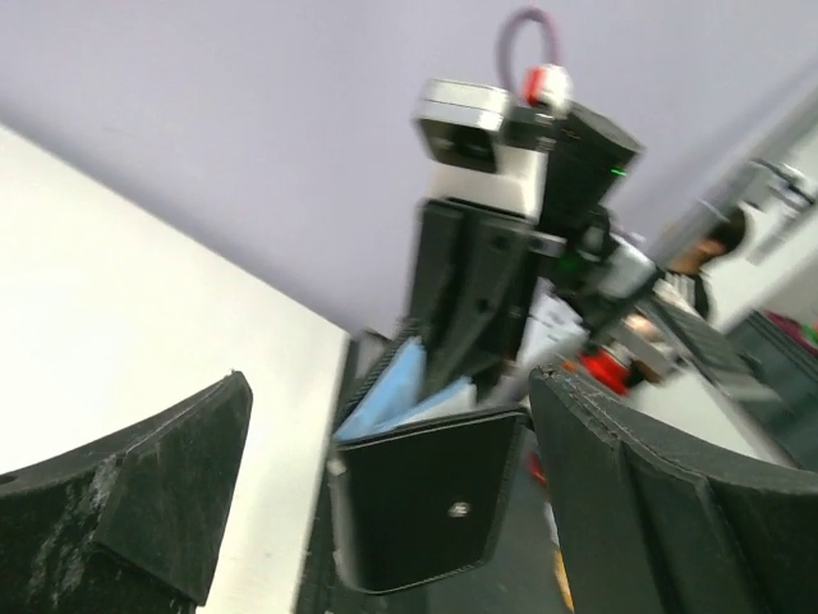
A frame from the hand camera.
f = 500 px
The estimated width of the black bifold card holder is 0.074 m.
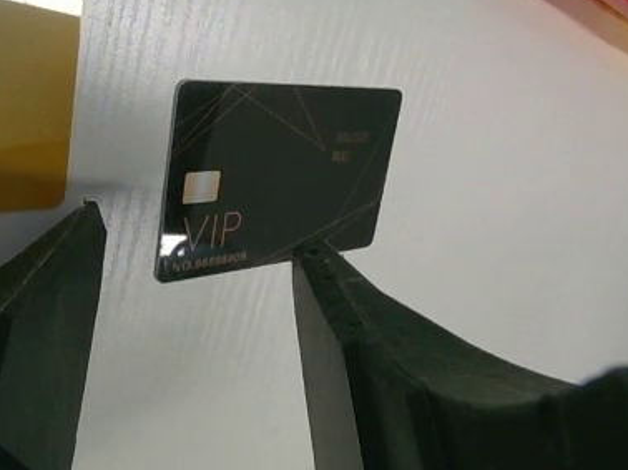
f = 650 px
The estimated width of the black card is 0.053 m.
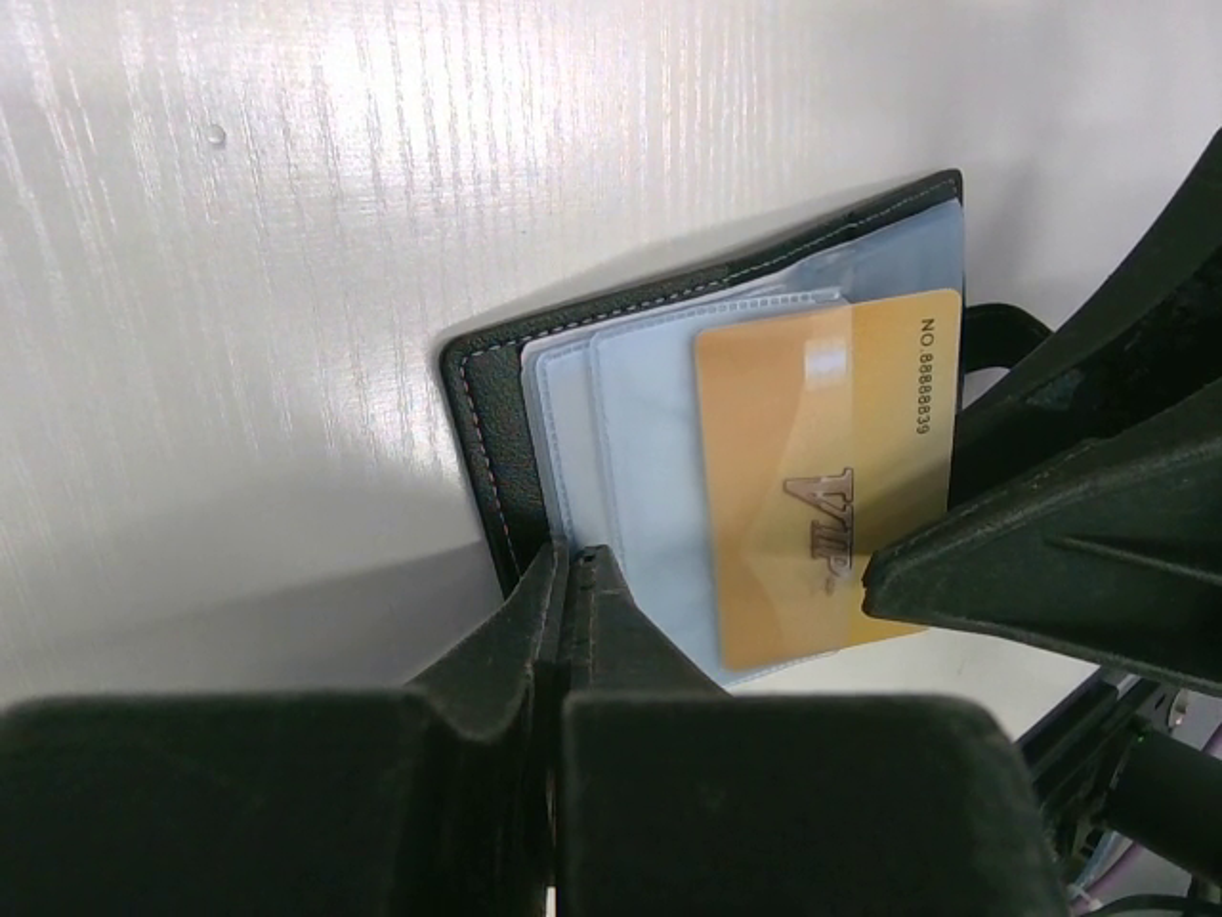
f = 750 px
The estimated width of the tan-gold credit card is 0.052 m.
